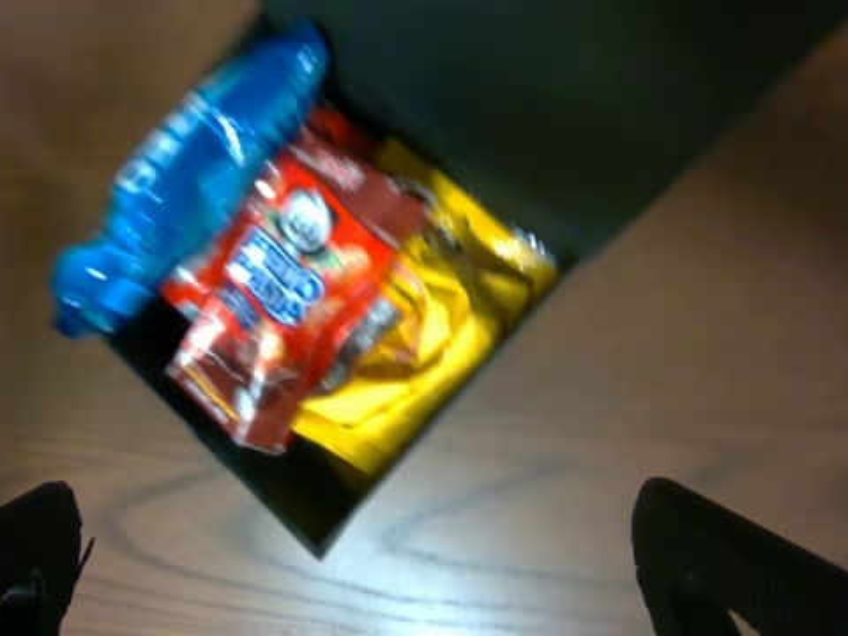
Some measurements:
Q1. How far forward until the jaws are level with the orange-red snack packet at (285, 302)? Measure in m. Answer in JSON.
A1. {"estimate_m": 0.168}

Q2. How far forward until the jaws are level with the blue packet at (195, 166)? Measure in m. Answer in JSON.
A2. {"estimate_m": 0.199}

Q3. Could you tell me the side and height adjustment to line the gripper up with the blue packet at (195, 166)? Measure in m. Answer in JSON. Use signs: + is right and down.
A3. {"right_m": -0.072, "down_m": -0.023}

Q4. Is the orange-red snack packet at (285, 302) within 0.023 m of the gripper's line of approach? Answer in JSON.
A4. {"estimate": false}

